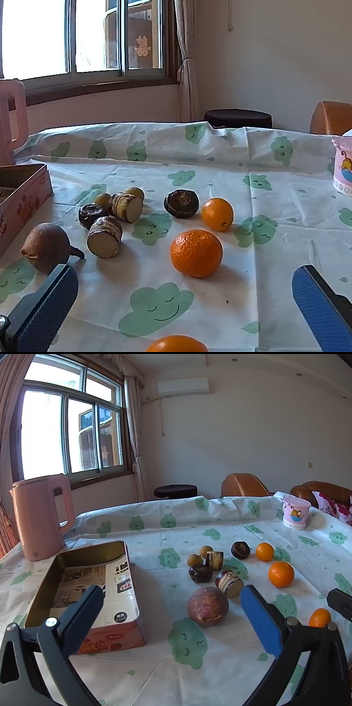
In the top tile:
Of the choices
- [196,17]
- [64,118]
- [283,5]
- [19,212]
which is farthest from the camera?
[196,17]

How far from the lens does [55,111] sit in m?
1.390

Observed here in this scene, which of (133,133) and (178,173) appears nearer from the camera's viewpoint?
(178,173)

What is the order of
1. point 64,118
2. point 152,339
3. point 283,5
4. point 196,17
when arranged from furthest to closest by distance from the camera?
point 196,17
point 283,5
point 64,118
point 152,339

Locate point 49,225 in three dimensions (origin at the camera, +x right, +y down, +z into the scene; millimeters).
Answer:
(-119, 45, 220)

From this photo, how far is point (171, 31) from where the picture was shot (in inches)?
88.48

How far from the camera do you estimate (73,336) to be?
0.154 metres

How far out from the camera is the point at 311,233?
268 millimetres

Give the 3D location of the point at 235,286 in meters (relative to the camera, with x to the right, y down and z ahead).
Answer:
(0.051, 0.094, 0.202)

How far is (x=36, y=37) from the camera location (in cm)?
123.1

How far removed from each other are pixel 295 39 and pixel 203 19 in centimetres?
96.3

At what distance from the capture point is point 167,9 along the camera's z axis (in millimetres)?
2128

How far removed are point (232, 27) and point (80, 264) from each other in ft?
8.797

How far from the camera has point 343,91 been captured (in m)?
1.985

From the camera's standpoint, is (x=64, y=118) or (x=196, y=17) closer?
(x=64, y=118)

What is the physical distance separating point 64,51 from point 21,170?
4.591 feet

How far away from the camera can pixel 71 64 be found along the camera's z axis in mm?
1467

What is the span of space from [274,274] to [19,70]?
156.0 centimetres

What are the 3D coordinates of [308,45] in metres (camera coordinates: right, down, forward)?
(1.233, -1.256, 2.003)

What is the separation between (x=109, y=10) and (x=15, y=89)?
5.371ft

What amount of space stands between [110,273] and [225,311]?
0.110 m

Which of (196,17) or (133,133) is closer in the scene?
(133,133)

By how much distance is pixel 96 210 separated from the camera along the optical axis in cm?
29.2
